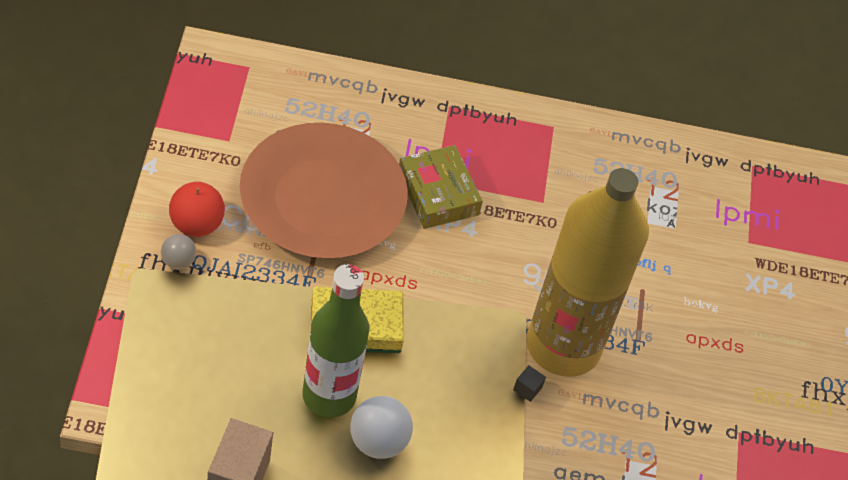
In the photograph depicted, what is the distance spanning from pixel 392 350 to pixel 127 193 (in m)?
1.063

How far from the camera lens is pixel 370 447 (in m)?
1.876

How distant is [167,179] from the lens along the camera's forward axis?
2094 mm

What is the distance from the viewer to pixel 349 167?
2.132 meters

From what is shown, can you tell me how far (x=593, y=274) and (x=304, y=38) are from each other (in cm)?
144.0

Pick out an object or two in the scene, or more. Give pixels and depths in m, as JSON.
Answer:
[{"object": "plate", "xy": [323, 190], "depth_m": 2.108}, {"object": "block", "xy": [529, 383], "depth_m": 1.966}]

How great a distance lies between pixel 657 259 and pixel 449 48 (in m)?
1.167

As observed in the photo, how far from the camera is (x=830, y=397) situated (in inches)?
80.14

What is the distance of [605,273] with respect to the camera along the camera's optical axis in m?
1.838

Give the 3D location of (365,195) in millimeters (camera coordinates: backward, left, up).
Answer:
(-2111, 69, 53)

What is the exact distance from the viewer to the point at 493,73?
318.0 cm

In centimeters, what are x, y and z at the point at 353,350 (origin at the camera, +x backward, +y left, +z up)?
(-183.0, 7.2, -11.3)

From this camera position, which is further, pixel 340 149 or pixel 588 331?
pixel 340 149

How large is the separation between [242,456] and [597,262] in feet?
1.355

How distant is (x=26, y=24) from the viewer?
3109mm

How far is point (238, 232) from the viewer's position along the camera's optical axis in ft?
6.769

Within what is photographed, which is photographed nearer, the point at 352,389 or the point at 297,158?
the point at 352,389

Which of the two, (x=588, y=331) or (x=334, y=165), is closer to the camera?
(x=588, y=331)
